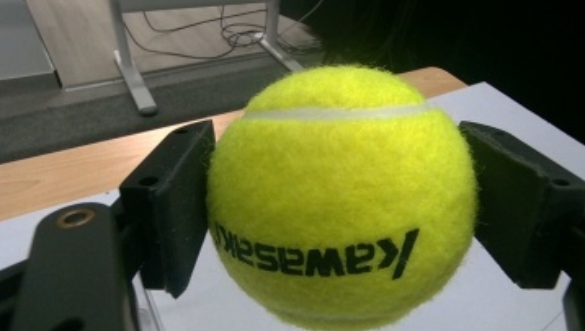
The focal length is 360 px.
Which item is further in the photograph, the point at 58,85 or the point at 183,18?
the point at 183,18

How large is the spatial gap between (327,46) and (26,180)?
6.744 ft

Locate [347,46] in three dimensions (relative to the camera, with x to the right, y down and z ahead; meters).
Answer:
(0.313, -0.676, 2.019)

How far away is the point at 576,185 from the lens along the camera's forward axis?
7.2 cm

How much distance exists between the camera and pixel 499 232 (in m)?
0.09

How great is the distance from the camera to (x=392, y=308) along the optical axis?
83mm

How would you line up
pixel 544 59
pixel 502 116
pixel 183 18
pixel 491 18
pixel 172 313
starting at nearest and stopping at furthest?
1. pixel 172 313
2. pixel 502 116
3. pixel 544 59
4. pixel 491 18
5. pixel 183 18

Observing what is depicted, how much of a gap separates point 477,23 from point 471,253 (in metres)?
1.33

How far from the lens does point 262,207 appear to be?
0.08 meters

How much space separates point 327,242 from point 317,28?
7.039 feet

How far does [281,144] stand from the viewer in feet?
0.25

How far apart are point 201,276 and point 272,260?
22.2 cm

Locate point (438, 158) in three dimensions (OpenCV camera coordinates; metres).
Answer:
(0.033, -0.001, 0.078)

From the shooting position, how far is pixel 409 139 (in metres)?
0.08

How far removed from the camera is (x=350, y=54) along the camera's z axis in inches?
79.90

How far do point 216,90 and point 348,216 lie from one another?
69.89 inches

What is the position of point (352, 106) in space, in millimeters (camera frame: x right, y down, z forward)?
(13, -13, 79)

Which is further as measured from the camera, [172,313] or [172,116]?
[172,116]

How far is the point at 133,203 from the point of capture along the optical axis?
0.08 m

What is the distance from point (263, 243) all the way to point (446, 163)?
0.05m

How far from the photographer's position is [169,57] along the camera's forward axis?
6.369 ft

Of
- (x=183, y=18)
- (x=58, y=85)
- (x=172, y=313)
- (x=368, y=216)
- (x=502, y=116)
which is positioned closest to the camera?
(x=368, y=216)

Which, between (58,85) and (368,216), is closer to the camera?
(368,216)
